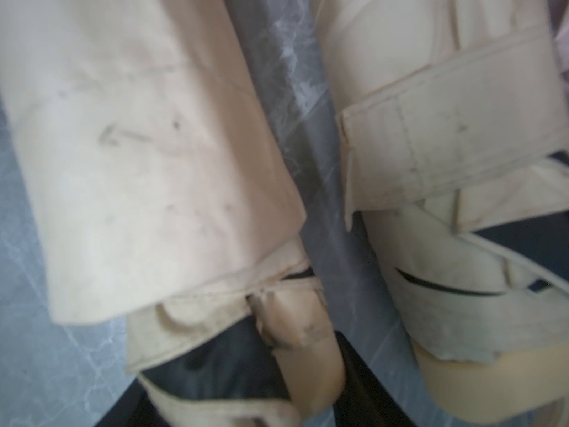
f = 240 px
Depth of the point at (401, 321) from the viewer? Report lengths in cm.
Somewhere near 11.4 centimetres.
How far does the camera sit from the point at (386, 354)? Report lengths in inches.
4.4 inches from the camera.
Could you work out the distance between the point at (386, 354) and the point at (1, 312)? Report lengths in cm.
Best guess: 16.0 centimetres.
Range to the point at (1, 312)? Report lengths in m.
It's 0.082 metres away.
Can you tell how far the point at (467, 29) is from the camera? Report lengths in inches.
The camera is 2.6 inches from the point at (467, 29).
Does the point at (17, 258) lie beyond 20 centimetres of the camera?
no
